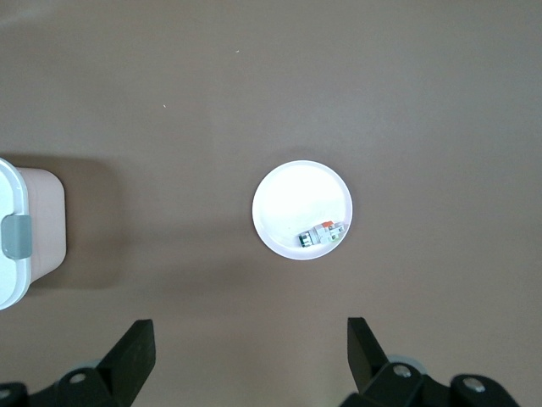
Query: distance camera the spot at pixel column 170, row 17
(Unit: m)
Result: 0.591 m.
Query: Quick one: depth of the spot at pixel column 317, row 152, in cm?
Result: 61.1 cm.
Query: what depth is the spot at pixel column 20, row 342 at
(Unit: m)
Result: 0.661 m.
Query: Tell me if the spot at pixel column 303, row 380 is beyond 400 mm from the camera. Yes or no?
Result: Yes.
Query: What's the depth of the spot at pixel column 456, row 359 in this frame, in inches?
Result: 25.6 in.
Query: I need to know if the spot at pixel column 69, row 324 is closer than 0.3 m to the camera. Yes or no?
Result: No.
